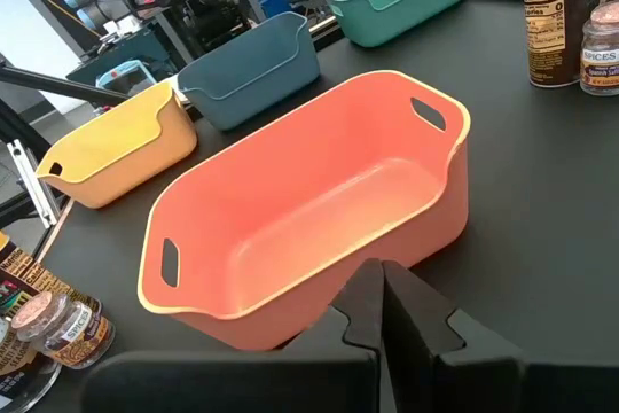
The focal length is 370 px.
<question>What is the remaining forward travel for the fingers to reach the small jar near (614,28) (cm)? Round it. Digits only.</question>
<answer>19</answer>
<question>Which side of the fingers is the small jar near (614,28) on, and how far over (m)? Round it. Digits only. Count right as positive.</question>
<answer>+0.17</answer>
